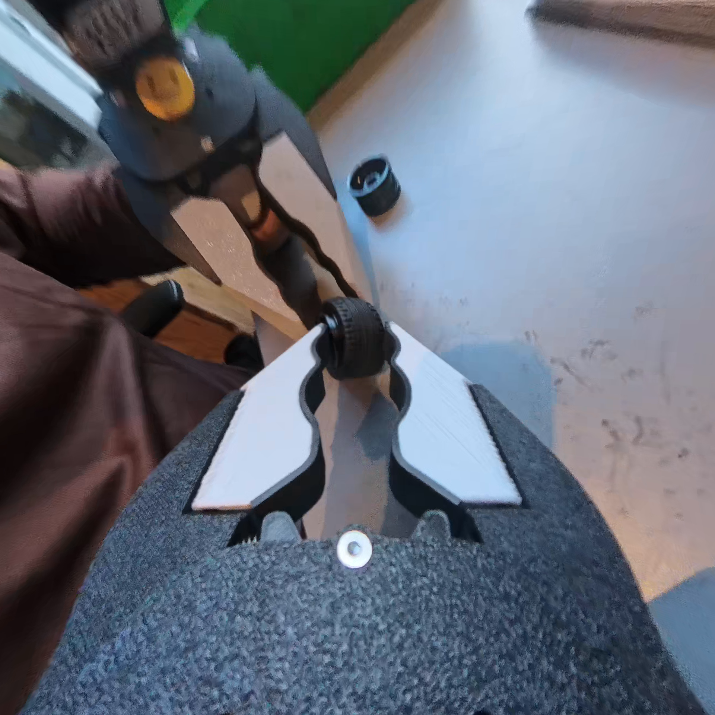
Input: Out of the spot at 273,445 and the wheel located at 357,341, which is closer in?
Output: the spot at 273,445
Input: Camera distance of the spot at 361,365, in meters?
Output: around 0.145 m
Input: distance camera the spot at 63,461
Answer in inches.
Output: around 6.9 in
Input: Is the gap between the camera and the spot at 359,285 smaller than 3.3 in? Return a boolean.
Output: false
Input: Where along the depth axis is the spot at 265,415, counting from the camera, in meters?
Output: around 0.084 m
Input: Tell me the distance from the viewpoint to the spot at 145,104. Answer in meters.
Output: around 0.140 m
